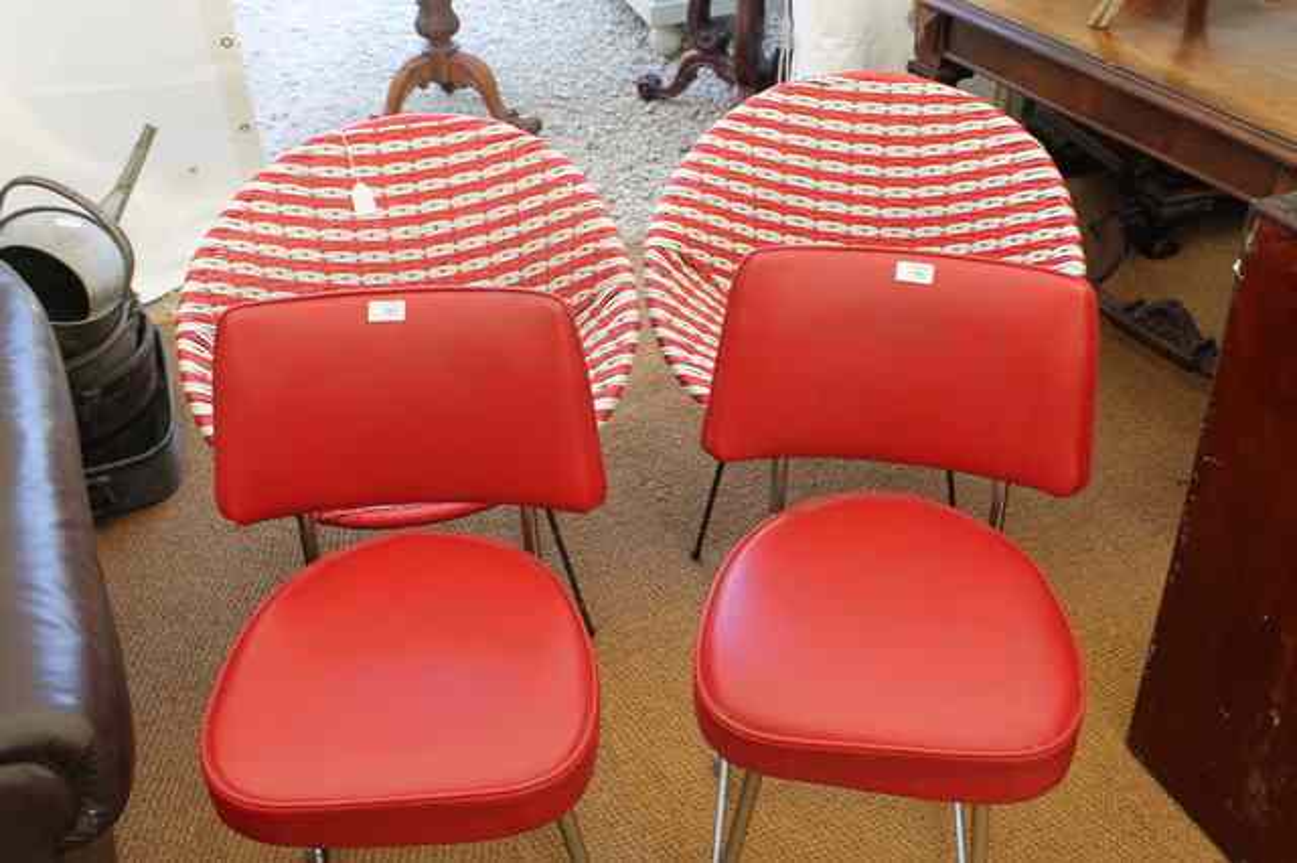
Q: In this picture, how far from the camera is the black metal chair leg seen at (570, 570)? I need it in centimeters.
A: 278 cm
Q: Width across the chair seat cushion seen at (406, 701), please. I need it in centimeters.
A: 43 cm
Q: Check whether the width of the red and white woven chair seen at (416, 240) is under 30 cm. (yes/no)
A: no
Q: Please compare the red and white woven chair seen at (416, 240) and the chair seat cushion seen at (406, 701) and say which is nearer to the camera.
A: the chair seat cushion
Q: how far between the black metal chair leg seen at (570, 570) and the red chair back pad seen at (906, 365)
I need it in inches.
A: 26 in
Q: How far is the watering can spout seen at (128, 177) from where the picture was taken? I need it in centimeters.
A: 331 cm
